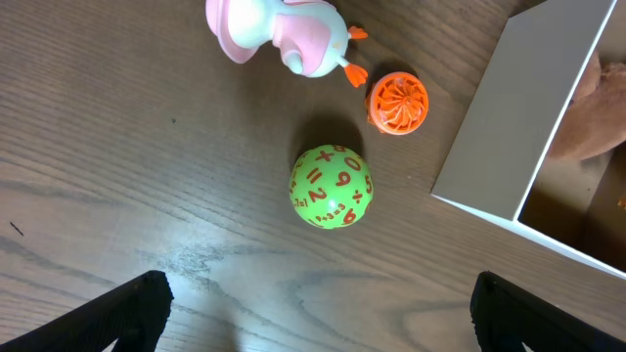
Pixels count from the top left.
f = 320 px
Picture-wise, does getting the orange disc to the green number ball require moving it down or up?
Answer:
down
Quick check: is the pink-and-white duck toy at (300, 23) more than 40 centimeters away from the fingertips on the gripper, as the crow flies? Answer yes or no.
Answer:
no
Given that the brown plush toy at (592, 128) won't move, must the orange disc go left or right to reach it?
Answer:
right
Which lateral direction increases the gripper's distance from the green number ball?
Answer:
left
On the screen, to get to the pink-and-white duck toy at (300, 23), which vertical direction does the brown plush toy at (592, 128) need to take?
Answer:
up
